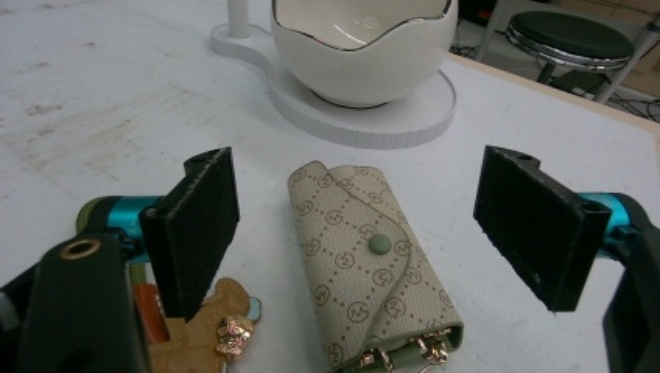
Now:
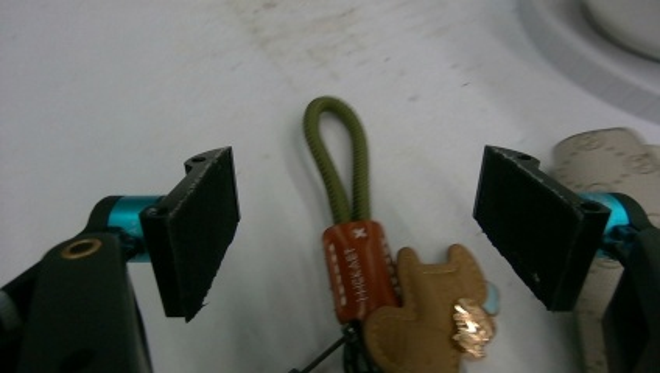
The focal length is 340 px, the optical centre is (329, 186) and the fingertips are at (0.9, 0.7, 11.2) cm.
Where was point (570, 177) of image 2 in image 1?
[293, 203]
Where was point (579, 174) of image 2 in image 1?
[296, 199]
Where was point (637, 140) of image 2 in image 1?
[324, 166]
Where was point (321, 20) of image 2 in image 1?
[99, 134]
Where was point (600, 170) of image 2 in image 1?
[305, 191]
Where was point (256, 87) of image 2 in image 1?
[33, 207]
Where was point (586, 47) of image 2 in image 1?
[308, 109]
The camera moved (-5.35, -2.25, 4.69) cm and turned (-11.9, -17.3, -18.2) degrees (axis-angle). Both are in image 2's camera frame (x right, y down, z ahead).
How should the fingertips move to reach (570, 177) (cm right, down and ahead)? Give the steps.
Match in image 1: (293, 203)
Lens distortion: small
Corrected for the turn = (293, 203) rotated by (11.9, 17.3, 18.2) degrees = (403, 137)
Parallax in x = 403 - 570 = -167 px
Pixels from centre = 403 - 329 = 74 px
Depth = (focal length * move right - pixels from centre * move ahead) / parallax = (340 * (-5.35) - 74 * 4.69) / (-167) = (-1819 - 347.06) / (-167) = -2166.06 / (-167) = 13.0 cm
Right of the camera = (x - centre x) * depth / focal length = (570 - 329) * 13.0 / 340 = 9.2 cm
Down from the camera = (y - centre y) * depth / focal length = (177 - 186) * 13.0 / 340 = -0.3 cm
From the fingertips = (right, down, depth) - fingertips = (9.2, -0.3, 13.0) - (0.9, 0.7, 11.2) = (8.3, -1.0, 1.8) cm
Between the fingers? no
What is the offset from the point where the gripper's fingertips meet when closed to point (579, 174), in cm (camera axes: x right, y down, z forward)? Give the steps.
Match in image 1: (296, 199)
Lens distortion: small
Corrected for the turn = (296, 199) rotated by (11.9, 17.3, 18.2) degrees = (408, 133)
Parallax in x = 408 - 579 = -171 px
Pixels from centre = 408 - 329 = 79 px
Depth = (focal length * move right - pixels from centre * move ahead) / parallax = (340 * (-5.35) - 79 * 4.69) / (-171) = (-1819 - 370.51) / (-171) = -2189.51 / (-171) = 12.8 cm
Right of the camera = (x - centre x) * depth / focal length = (579 - 329) * 12.8 / 340 = 9.4 cm
Down from the camera = (y - centre y) * depth / focal length = (174 - 186) * 12.8 / 340 = -0.5 cm
From the fingertips = (right, down, depth) - fingertips = (9.4, -0.5, 12.8) - (0.9, 0.7, 11.2) = (8.5, -1.2, 1.6) cm
Between the fingers? no
